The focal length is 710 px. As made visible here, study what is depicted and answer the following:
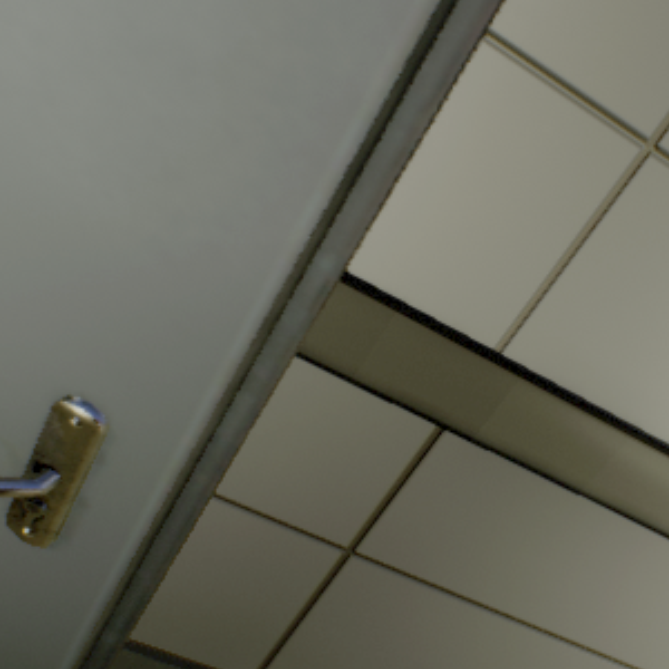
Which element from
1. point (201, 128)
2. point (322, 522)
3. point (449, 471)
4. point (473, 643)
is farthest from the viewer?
point (473, 643)

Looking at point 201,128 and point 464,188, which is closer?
point 201,128

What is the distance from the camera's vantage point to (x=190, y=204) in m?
0.72

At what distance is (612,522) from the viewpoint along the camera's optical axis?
1.41 meters

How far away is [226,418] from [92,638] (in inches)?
15.8

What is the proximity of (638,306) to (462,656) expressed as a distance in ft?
3.19

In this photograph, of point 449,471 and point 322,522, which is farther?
point 322,522

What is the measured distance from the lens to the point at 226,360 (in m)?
0.76

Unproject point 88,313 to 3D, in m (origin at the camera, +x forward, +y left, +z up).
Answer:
(0.80, 0.25, 0.02)

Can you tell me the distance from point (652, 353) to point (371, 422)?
54 cm

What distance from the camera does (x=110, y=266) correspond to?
77 centimetres

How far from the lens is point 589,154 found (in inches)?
42.0

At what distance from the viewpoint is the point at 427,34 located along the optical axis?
601mm

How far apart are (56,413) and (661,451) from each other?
101 cm

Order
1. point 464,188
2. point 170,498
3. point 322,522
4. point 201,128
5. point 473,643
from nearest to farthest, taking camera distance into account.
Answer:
1. point 201,128
2. point 170,498
3. point 464,188
4. point 322,522
5. point 473,643

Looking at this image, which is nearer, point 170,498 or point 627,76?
point 170,498

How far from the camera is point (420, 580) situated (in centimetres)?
155

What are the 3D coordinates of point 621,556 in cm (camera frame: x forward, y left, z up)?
(145, -62, -48)

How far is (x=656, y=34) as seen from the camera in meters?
0.97

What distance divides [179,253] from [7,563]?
1.70ft

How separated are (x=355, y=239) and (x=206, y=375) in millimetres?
212

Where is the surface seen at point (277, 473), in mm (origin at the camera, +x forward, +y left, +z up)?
(1444, 100, -277)

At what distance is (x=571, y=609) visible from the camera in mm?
1542
